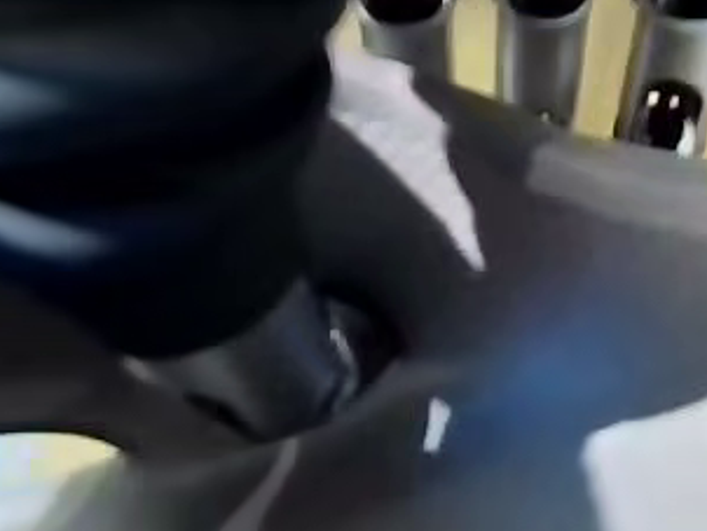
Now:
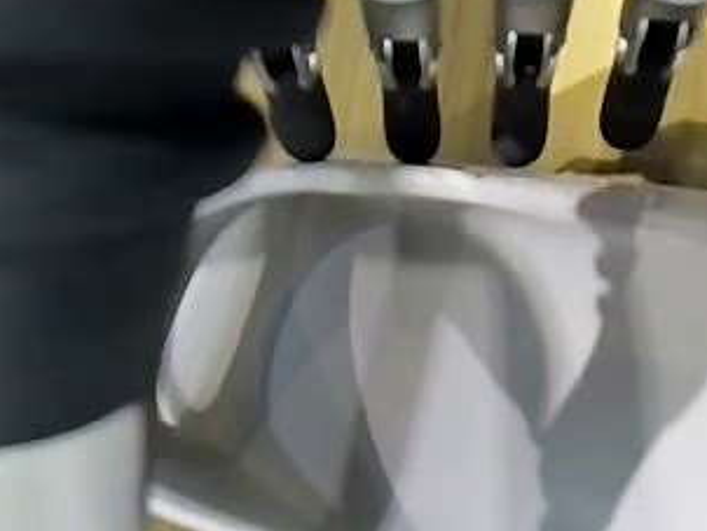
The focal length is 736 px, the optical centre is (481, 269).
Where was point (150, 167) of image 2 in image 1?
on the gripper
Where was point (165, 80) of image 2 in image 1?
on the gripper
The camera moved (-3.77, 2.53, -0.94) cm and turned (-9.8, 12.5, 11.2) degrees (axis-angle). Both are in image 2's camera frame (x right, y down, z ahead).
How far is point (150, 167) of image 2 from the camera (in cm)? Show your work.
Same point in image 1: it moves with the camera, so can't triangulate
Depth by eye ≈ 5.2 cm
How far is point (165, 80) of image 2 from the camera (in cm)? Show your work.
Same point in image 1: it moves with the camera, so can't triangulate
Depth by eye ≈ 5.1 cm
